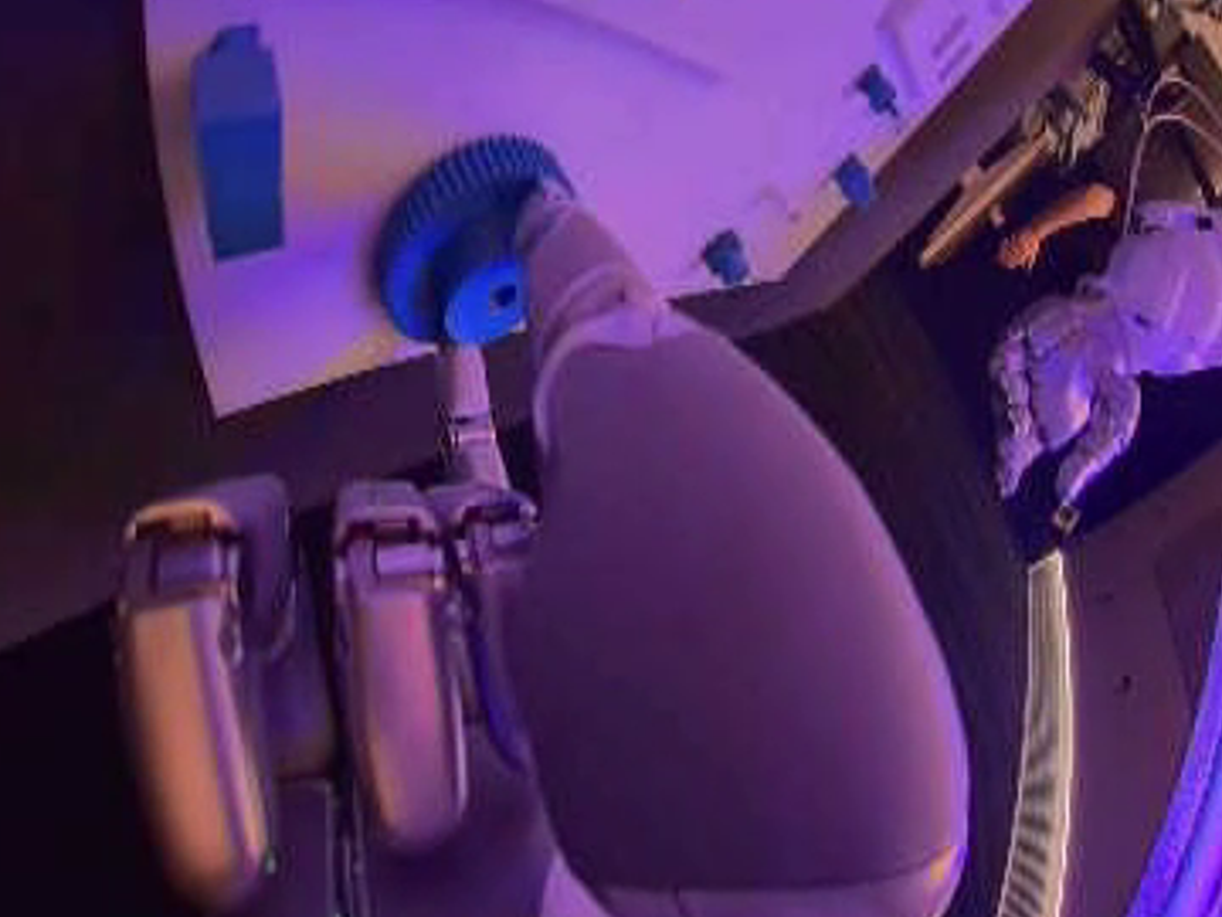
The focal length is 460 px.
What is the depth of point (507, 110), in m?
0.099
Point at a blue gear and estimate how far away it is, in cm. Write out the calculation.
Position in the image: (446, 266)
Endpoints: (424, 342), (505, 137)
Size in pixels = sqrt((505 - 424)**2 + (342 - 137)**2) = 220 px
Physical size ~ 5.4 cm
Distance from the camera = focal length * physical size / size in pixels = 460 * 5.4 / 220 = 11.3 cm
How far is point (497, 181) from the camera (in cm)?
10.6
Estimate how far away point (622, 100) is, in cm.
11.6
